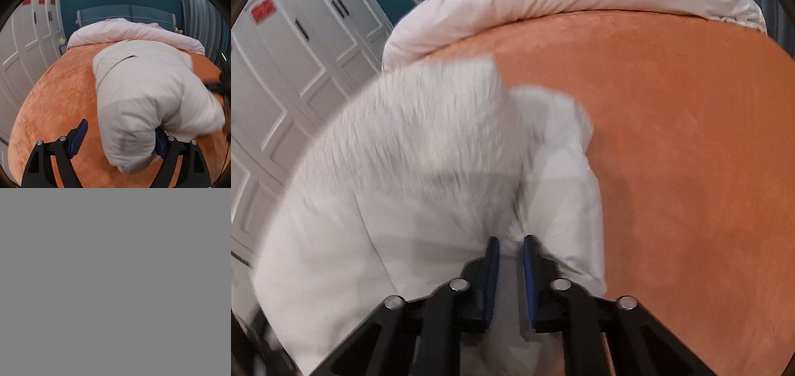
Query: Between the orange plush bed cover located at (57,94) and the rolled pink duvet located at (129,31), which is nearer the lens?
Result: the orange plush bed cover
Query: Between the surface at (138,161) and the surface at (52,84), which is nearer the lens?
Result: the surface at (138,161)
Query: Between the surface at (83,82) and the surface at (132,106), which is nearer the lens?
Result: the surface at (132,106)
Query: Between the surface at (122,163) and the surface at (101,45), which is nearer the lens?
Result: the surface at (122,163)
